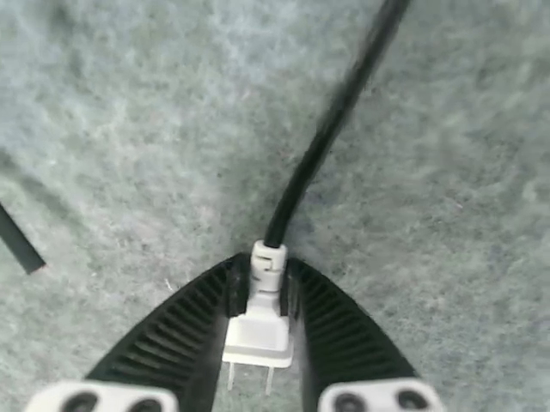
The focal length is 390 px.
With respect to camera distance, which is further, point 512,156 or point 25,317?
point 25,317

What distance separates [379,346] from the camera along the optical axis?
0.293ft

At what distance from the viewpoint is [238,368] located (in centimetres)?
14.6

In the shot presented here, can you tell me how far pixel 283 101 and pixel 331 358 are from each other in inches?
2.45

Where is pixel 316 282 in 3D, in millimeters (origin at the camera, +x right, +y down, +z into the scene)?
(13, 23, 111)

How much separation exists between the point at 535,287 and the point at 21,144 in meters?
0.158

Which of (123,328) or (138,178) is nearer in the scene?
(138,178)

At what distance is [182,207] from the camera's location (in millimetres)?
113

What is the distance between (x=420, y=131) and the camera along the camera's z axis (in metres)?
0.101

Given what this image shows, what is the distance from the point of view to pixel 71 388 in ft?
0.239

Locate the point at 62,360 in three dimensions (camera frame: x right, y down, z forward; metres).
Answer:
(-0.077, 0.058, 0.144)

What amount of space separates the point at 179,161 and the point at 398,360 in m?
0.073

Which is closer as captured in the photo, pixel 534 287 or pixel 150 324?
pixel 150 324

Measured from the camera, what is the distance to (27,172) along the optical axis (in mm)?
110

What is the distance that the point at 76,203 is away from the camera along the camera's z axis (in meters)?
0.114

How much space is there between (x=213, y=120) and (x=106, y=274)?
0.063m

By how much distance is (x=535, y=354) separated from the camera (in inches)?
5.37

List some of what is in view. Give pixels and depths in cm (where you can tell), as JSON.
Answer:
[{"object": "white two-prong plug", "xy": [257, 330], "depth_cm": 12.4}, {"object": "thick black cord", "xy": [331, 129]}]
